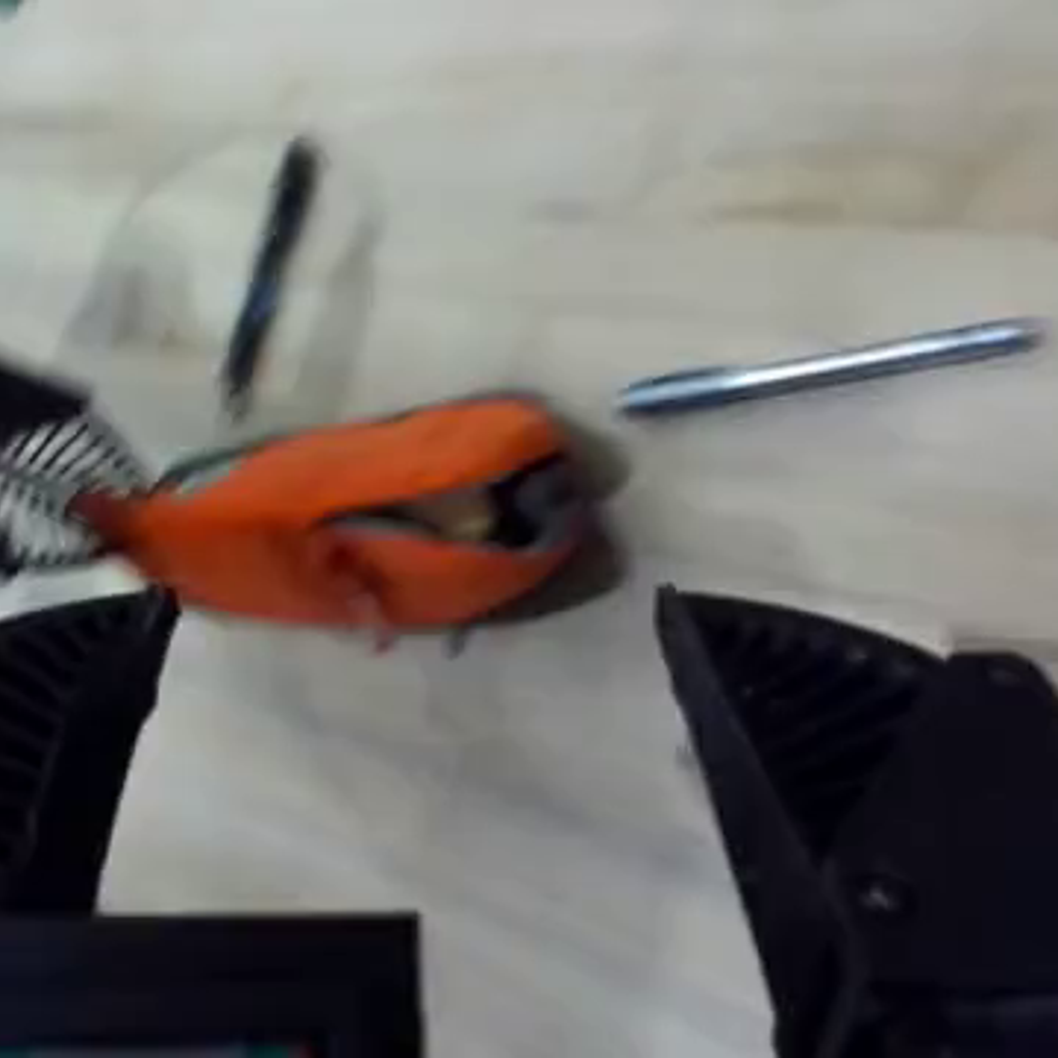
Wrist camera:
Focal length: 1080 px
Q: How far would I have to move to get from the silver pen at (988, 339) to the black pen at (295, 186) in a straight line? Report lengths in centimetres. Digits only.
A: 31.7
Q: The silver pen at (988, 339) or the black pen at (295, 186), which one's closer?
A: silver pen
